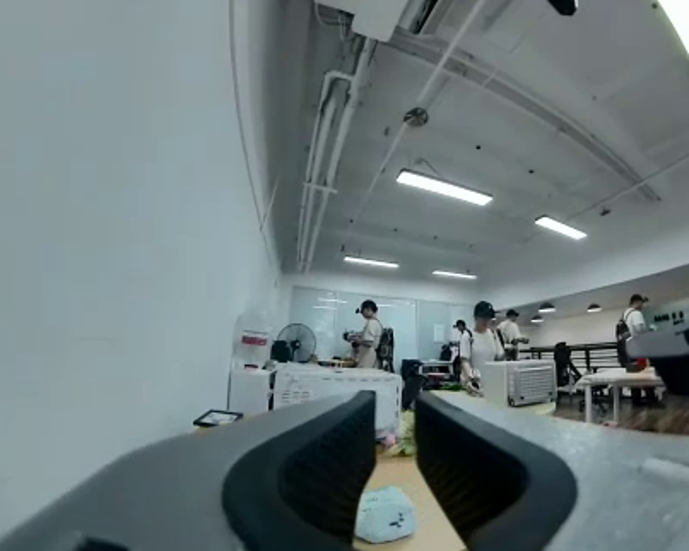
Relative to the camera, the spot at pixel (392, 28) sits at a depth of 3.9 feet.
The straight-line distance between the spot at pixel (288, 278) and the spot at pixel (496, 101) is 16.2 feet.
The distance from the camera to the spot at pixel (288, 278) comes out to 18.6 feet.
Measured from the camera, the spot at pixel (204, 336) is 4.4 feet away.
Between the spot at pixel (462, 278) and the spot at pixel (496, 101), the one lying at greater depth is the spot at pixel (462, 278).
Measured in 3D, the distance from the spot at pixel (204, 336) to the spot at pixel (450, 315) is 16.9 feet.
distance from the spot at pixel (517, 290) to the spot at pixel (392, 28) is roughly 18.2 feet
